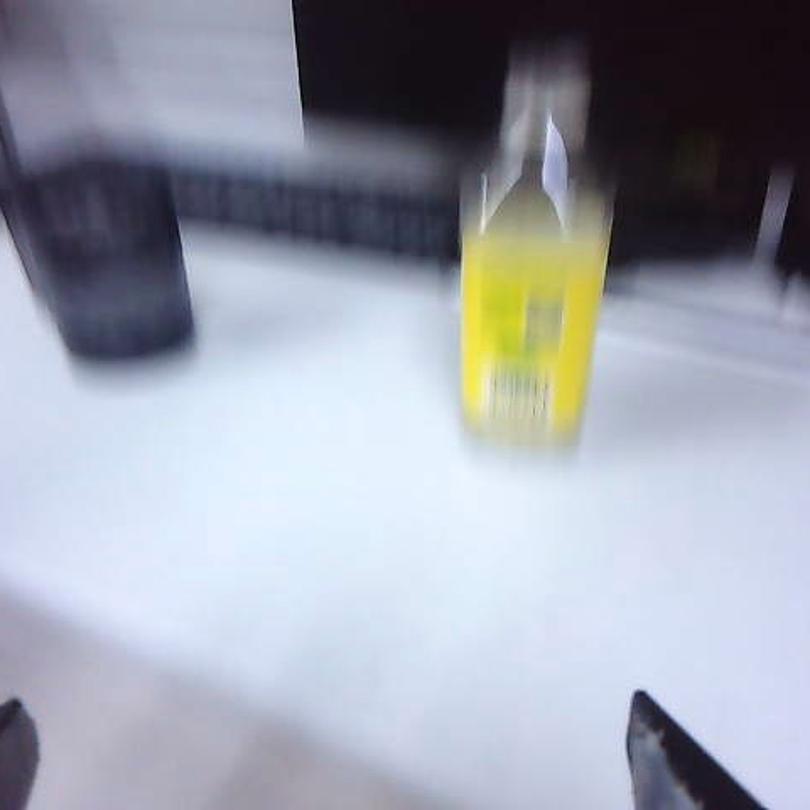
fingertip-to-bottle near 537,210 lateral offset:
right 5.3 cm
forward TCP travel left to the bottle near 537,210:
22.1 cm
